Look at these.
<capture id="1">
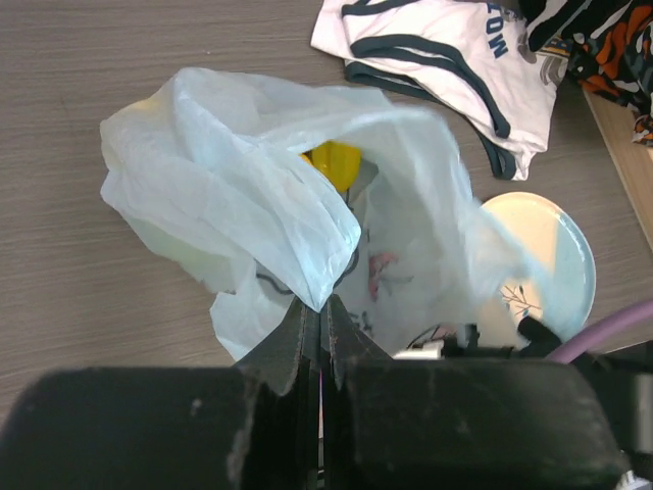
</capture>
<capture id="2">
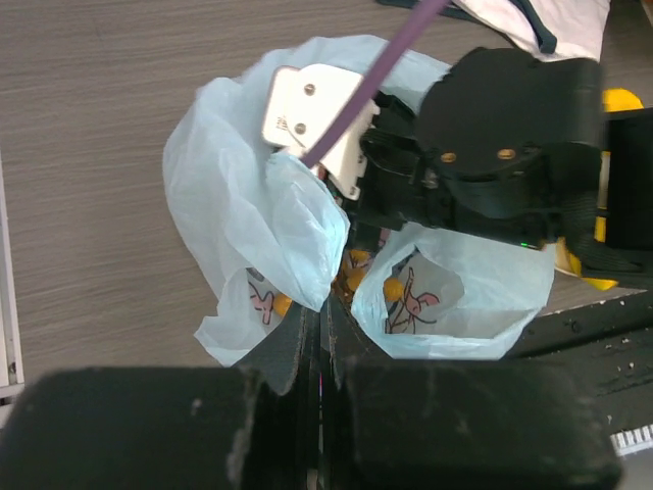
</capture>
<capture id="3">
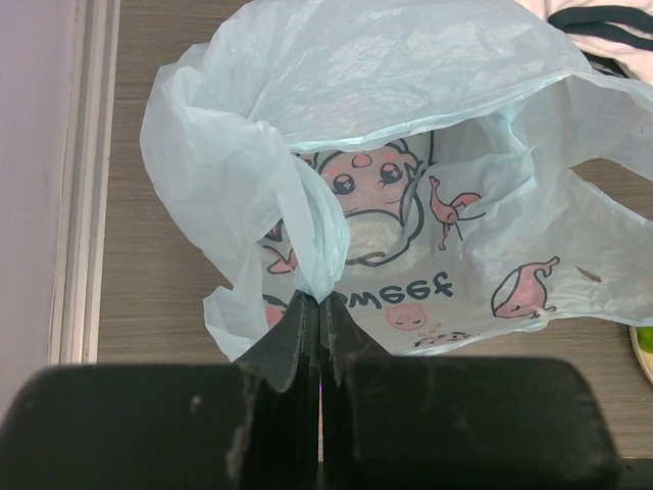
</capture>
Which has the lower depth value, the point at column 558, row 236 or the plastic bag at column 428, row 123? the plastic bag at column 428, row 123
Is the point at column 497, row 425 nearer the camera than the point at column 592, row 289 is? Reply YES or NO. YES
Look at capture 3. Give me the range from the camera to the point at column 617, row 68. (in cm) 42.7 centimetres
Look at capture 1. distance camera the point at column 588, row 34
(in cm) 52.9 centimetres
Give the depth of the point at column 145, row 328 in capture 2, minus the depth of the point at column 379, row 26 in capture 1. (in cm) -11.0 centimetres
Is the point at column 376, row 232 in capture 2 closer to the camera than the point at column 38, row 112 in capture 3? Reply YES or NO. YES
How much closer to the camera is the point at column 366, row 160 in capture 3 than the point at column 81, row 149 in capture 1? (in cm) 9.6 centimetres
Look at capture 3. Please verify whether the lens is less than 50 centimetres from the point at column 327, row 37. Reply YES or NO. YES
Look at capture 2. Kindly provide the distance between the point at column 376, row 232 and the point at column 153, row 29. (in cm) 37.7 centimetres
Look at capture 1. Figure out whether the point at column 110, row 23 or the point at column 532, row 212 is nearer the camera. the point at column 110, row 23
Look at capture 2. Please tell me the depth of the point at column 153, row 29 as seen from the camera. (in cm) 45.9 centimetres
